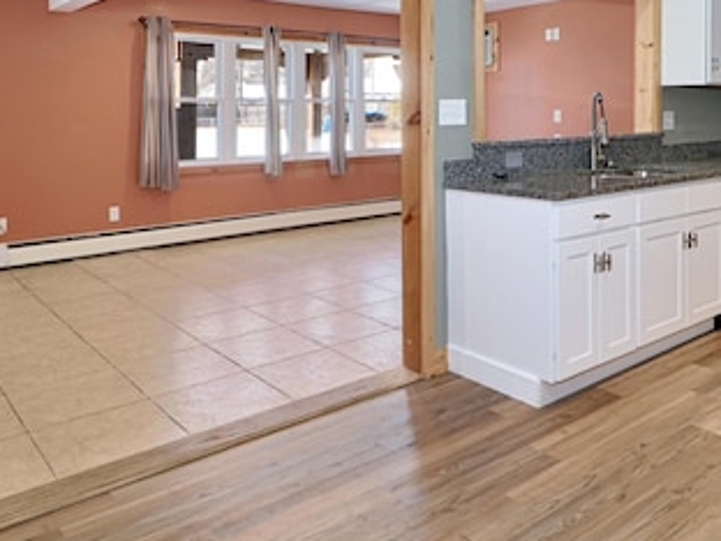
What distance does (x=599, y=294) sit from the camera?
11.3 ft

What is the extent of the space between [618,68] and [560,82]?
75cm

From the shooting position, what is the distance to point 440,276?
3721mm

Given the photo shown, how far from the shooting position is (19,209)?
22.0 ft

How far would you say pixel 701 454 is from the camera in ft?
9.20

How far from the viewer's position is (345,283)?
585 centimetres

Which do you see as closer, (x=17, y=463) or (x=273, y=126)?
(x=17, y=463)

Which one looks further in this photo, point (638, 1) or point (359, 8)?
point (359, 8)

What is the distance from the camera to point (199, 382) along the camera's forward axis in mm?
3732

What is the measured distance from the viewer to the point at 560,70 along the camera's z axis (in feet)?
27.1

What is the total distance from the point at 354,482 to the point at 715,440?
1.39m

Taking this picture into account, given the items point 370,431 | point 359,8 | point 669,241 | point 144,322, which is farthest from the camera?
point 359,8

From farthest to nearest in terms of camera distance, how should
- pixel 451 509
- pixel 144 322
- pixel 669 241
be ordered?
pixel 144 322
pixel 669 241
pixel 451 509

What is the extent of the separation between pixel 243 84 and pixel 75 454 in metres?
5.89

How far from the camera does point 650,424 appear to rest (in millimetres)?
3097

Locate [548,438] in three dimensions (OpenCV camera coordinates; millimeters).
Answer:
(732, 651, 3003)

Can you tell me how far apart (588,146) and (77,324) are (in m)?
3.26

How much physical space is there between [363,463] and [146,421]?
1000 millimetres

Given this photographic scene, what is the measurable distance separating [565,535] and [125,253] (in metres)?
5.75

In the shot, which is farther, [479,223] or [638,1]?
[638,1]

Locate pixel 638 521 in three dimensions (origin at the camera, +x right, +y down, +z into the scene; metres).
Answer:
(0.85, 0.77, 2.36)

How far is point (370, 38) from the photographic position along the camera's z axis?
9.02 metres

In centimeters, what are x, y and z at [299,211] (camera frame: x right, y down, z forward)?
(-67, -64, 860)
